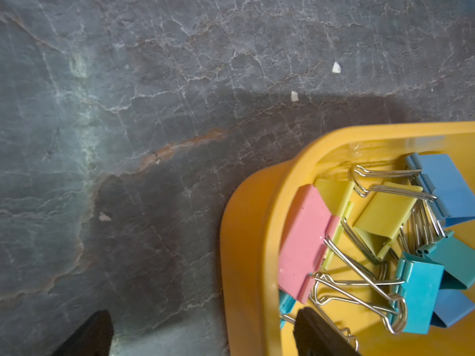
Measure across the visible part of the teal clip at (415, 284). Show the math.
Physical span ≈ 5.3 cm
Opposite edges: (404, 332), (423, 257)
Apparent span = √((423 − 404)² + (332 − 257)²) = 77 px
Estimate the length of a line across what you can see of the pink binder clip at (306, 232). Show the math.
Physical span ≈ 5.2 cm
Opposite edges: (283, 291), (321, 197)
Apparent span = √((321 − 283)² + (291 − 197)²) = 101 px
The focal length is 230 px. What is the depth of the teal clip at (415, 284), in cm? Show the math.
Depth = focal length × physical span ÷ apparent span = 230 × 5.3 ÷ 77 = 15.8 cm
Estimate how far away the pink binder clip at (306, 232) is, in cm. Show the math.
Depth = focal length × physical span ÷ apparent span = 230 × 5.2 ÷ 101 = 11.8 cm
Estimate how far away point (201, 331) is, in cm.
13.8
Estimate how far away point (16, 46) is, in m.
0.108
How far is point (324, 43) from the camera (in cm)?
17.3
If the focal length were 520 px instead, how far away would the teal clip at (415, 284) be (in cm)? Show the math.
Depth = focal length × physical span ÷ apparent span = 520 × 5.3 ÷ 77 = 35.8 cm
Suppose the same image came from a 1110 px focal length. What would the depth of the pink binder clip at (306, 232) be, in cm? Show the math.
Depth = focal length × physical span ÷ apparent span = 1110 × 5.2 ÷ 101 = 57.1 cm
